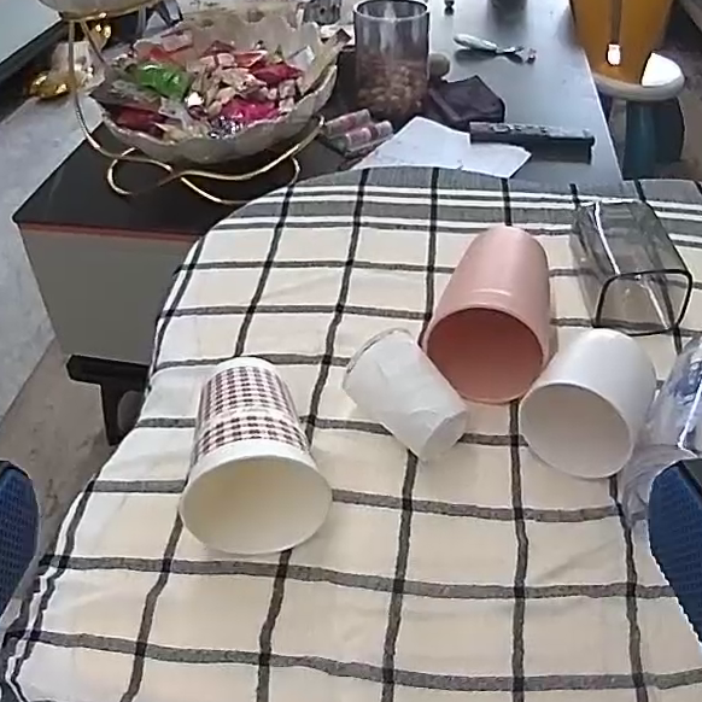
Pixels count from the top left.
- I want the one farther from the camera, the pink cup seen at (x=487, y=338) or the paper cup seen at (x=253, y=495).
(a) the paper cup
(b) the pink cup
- b
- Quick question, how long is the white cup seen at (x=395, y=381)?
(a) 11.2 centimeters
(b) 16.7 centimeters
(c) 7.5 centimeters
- c
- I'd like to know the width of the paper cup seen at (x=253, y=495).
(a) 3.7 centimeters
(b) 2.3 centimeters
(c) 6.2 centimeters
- c
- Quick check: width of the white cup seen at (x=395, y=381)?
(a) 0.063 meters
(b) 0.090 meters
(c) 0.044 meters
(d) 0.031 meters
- c
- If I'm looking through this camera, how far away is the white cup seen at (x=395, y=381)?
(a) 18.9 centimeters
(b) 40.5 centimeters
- b
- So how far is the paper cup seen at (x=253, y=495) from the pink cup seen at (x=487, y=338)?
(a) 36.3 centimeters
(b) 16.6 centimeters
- b
